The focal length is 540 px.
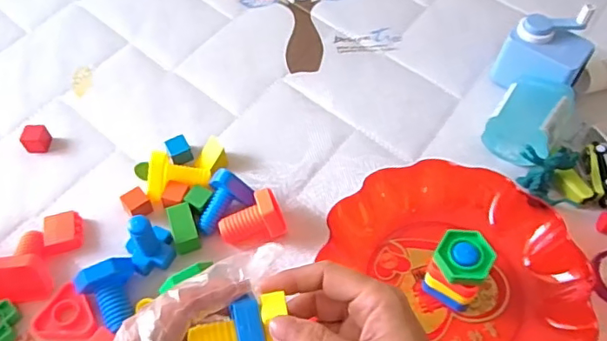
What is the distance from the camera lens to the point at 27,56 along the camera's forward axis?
23.52 inches

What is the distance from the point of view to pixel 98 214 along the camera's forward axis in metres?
0.492

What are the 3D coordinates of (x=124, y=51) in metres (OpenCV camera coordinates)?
(-0.200, -0.133, 0.600)

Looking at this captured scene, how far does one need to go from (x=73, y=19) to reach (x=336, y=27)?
1.008 feet

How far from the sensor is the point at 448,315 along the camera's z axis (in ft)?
1.439

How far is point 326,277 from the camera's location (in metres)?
0.299

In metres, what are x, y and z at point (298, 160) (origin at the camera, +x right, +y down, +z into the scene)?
(-0.005, -0.010, 0.523)

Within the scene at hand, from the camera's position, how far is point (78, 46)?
0.604 meters

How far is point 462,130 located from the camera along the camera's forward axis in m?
0.544

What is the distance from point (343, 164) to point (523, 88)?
7.85 inches

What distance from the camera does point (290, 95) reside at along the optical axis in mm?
570

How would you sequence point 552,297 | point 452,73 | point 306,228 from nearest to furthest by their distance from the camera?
point 552,297, point 306,228, point 452,73

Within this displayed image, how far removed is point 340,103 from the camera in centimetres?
56.3

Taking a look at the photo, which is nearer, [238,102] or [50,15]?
[238,102]

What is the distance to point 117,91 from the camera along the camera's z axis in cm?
56.8

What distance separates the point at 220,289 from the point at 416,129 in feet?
1.078

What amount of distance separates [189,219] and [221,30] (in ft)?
0.852

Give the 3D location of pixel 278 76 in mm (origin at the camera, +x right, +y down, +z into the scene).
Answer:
(-27, -102, 586)

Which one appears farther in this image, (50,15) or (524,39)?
(50,15)

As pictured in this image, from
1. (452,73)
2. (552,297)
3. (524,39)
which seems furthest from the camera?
(452,73)

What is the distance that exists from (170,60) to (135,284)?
261 millimetres

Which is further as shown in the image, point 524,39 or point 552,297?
point 524,39

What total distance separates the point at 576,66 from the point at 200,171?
0.379 m
